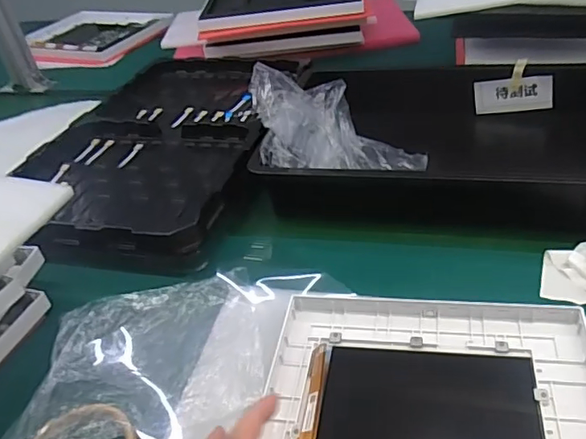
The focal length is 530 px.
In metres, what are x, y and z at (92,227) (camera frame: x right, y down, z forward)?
(-0.211, 0.008, 0.583)

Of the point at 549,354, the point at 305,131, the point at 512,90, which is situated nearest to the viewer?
the point at 549,354

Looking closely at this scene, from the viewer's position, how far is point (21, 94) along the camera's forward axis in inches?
41.50

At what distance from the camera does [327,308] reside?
49.1cm

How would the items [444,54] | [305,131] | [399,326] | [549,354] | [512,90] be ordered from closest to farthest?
[549,354] → [399,326] → [305,131] → [512,90] → [444,54]

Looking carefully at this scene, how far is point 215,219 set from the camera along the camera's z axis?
1.937ft

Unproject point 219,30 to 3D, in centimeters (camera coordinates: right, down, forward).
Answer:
(-13.1, -34.1, 94.7)

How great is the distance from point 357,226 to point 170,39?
564 millimetres

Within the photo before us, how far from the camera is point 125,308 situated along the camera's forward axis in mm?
554

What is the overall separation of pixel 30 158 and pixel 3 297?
0.943 ft

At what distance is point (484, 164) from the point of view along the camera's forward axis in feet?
2.461

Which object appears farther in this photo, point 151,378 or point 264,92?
point 264,92

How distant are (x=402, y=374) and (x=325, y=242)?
0.391 meters

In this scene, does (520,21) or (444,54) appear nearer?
(520,21)

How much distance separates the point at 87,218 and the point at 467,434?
0.676m

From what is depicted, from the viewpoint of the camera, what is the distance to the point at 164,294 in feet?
1.832

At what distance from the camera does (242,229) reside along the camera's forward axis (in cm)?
63.5

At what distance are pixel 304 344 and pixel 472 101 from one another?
46.1cm

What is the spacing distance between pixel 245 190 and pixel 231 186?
2.0 cm

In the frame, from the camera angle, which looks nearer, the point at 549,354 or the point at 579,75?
the point at 549,354

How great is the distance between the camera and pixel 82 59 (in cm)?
110.2

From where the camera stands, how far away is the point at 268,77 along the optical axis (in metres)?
0.666

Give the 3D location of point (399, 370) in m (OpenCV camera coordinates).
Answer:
(0.185, 0.260, 0.913)
